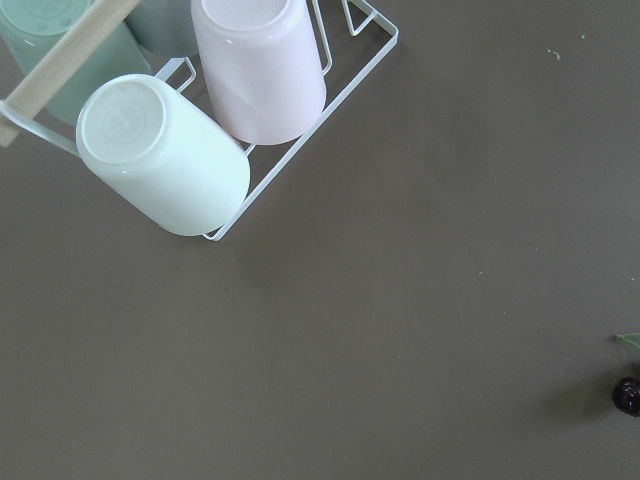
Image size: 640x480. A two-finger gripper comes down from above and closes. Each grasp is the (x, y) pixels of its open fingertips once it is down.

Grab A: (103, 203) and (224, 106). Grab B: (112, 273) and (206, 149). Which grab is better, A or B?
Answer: A

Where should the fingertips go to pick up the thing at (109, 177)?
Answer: [[121, 219], [211, 94]]

